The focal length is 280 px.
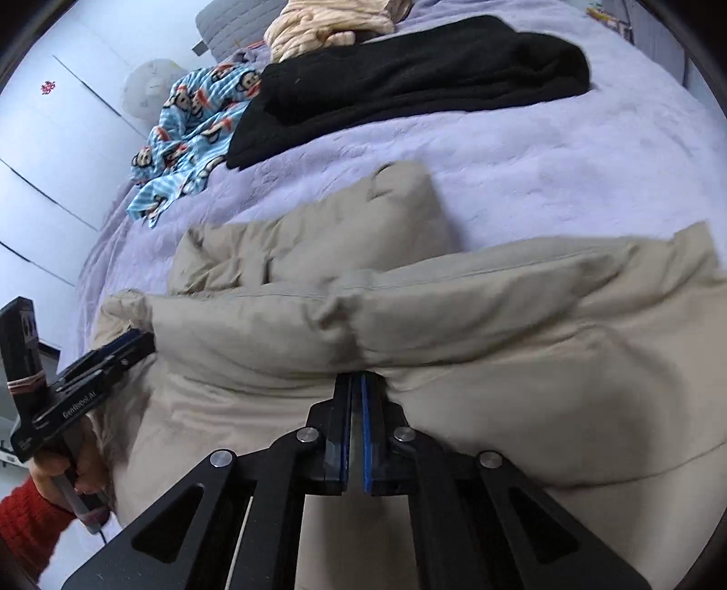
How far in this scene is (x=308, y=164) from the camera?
25.4 cm

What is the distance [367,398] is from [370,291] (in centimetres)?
3.8

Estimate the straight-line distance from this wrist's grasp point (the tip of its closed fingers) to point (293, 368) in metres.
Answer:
0.03

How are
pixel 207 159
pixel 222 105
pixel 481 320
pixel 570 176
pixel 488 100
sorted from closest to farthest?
pixel 481 320
pixel 570 176
pixel 488 100
pixel 207 159
pixel 222 105

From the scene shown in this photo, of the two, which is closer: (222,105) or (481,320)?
(481,320)

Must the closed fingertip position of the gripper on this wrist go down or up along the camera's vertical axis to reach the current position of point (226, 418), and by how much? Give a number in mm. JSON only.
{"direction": "down", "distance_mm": 23}

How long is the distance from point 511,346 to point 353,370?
0.07m

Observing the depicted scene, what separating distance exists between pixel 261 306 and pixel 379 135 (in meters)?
0.22

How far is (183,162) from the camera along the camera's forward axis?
42.9 cm

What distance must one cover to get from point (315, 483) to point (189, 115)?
70.3 cm

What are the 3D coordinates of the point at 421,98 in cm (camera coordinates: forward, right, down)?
(22.8, 7.0, -22.5)

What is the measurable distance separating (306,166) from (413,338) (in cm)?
23.1

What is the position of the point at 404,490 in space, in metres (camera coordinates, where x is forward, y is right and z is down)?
(0.064, 0.013, 0.049)

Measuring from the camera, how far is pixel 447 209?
0.17m

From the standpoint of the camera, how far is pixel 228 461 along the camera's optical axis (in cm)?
6.3

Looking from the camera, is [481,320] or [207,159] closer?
[481,320]

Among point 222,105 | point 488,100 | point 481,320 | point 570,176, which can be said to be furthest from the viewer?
point 222,105

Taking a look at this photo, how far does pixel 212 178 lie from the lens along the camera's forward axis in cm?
35.5

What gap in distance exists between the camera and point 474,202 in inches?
6.46

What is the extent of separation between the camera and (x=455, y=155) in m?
0.18

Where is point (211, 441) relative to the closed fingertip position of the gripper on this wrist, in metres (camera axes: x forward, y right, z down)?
(0.004, -0.084, 0.038)

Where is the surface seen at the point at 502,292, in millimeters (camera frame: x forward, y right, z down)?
(87, 50, -6)

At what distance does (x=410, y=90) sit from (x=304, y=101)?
0.412ft

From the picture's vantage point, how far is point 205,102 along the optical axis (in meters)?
0.42

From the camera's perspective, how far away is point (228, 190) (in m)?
0.29

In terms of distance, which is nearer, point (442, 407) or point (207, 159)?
point (442, 407)

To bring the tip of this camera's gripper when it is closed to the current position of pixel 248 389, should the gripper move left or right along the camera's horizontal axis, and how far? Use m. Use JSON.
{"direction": "left", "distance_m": 0.056}
